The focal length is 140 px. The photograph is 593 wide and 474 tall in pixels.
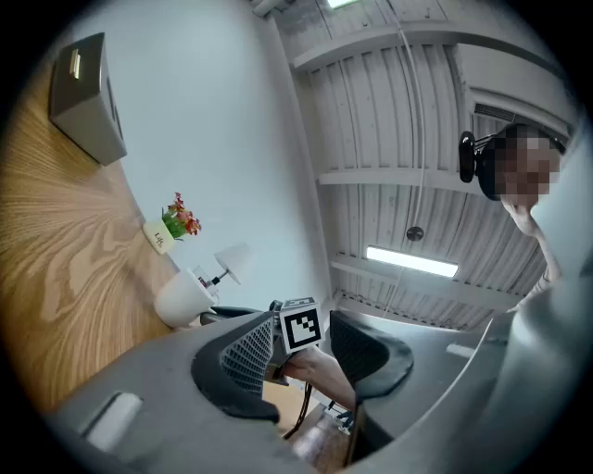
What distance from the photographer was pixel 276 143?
1435 millimetres

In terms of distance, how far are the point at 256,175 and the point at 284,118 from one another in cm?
88.3

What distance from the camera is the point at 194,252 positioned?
1.02 m

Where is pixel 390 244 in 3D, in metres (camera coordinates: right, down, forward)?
(1.536, 0.108, 2.128)

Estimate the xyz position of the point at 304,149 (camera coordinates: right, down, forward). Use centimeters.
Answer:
(6.7, -122.4, 173.5)

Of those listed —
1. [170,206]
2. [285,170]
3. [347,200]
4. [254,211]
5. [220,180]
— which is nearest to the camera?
[170,206]

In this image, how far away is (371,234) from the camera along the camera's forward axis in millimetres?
2266

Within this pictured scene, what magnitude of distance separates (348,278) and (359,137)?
278.1 centimetres

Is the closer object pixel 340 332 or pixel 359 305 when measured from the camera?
pixel 340 332

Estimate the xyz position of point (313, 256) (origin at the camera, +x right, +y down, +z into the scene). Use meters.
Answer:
(0.247, 0.322, 2.416)

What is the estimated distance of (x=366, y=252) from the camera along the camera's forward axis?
251.7 centimetres

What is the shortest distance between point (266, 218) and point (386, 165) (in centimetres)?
169.3

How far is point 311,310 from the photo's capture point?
19.8 cm

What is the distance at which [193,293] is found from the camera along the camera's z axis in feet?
0.53

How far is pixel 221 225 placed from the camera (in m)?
1.18

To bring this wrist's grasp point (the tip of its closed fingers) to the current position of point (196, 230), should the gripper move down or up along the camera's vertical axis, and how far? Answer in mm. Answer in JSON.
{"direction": "up", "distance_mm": 86}

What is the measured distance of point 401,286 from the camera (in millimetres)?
2013

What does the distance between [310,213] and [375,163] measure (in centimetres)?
117.5

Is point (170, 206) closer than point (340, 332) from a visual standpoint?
No

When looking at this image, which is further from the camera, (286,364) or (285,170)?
(285,170)

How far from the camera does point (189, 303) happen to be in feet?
0.51

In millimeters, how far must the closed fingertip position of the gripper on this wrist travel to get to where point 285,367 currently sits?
178

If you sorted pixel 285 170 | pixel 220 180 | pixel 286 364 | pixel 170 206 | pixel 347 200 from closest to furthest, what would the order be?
pixel 286 364
pixel 170 206
pixel 220 180
pixel 285 170
pixel 347 200

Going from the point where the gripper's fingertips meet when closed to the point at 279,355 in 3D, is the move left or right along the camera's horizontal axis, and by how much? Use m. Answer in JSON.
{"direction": "left", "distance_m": 0.038}

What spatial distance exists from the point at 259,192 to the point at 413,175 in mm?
1706

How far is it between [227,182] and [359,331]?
1391mm

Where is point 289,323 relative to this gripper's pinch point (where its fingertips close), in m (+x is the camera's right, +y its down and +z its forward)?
(-0.022, 0.067, 0.071)
